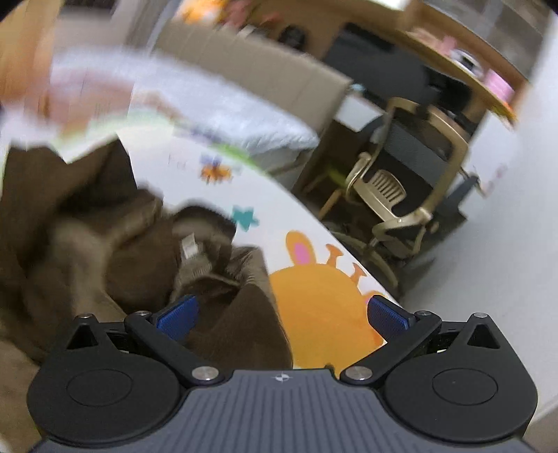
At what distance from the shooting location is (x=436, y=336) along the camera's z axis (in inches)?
2.95

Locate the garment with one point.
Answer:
[115, 240]

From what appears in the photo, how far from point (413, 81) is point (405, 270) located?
1273 mm

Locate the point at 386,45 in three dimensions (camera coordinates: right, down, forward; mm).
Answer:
(688, -1251, 1284)

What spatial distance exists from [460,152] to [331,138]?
897 mm

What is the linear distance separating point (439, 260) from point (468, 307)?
1.793 ft

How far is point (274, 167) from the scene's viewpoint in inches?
41.41

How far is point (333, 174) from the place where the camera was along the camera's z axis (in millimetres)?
1541

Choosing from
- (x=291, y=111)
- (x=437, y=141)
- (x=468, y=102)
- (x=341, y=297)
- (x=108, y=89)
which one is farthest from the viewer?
(x=291, y=111)

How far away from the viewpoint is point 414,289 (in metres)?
1.364

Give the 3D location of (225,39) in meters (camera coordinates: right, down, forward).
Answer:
(-0.355, -1.203, 1.247)

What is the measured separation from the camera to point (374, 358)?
0.201 feet

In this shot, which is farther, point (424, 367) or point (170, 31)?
point (170, 31)

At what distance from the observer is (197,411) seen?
0.042 m

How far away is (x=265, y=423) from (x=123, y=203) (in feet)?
0.674

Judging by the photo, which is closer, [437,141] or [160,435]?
[160,435]

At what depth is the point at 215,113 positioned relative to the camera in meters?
0.720

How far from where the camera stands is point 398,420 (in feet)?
0.125
